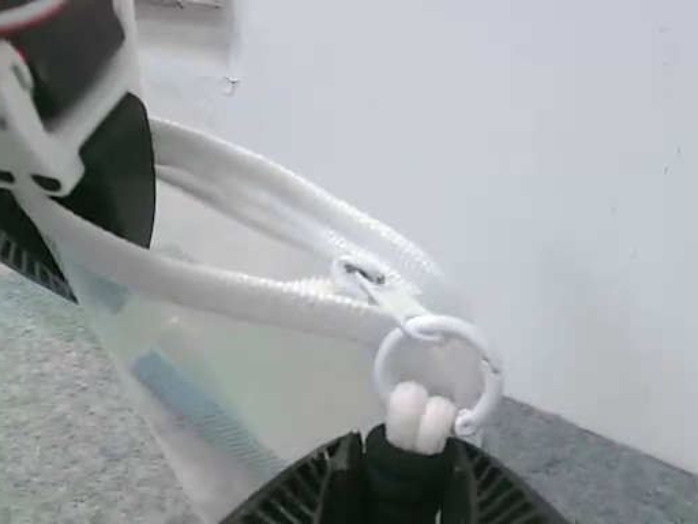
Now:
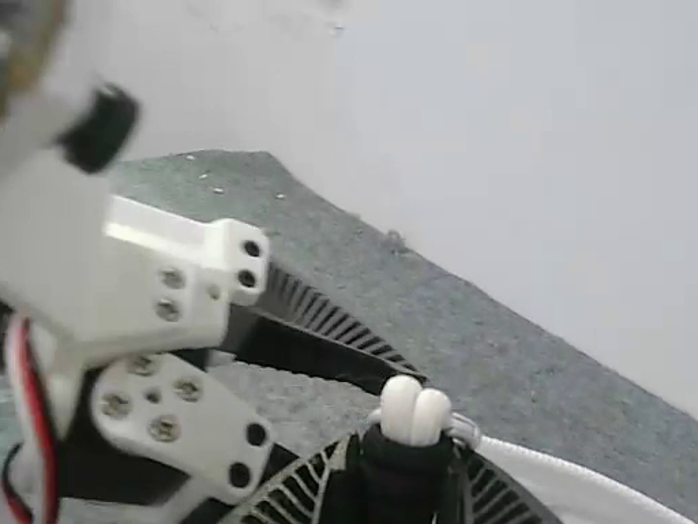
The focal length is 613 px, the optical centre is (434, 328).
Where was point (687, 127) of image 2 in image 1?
out of view
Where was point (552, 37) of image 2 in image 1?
[496, 32]
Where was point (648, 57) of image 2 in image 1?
[628, 32]
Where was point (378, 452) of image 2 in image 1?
on the gripper
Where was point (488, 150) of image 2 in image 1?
[437, 190]
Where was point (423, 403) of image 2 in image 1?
moved
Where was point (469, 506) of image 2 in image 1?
on the gripper
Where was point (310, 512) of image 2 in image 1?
on the gripper
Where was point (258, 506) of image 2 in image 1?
on the gripper
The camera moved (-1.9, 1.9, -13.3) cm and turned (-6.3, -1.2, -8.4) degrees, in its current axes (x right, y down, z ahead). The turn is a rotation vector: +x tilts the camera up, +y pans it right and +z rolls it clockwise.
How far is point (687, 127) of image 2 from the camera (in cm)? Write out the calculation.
Same point in image 1: out of view, so can't triangulate
Depth by eye ~ 42.7 cm
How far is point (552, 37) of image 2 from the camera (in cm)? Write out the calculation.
Same point in image 1: (496, 32)
Lens distortion: small
Corrected for the turn = (496, 32) rotated by (6.3, 1.2, 8.4) degrees = (564, -43)
Shift in y = -43 - 37 = -80 px
Pixels from centre = -43 - 328 = -371 px
Depth = (focal length * move down - pixels from centre * move ahead) / shift = (613 * 1.9 - (-371) * (-13.3)) / (-80) = (1164.7 - 4934.3) / (-80) = -3769.6 / (-80) = 47.1 cm
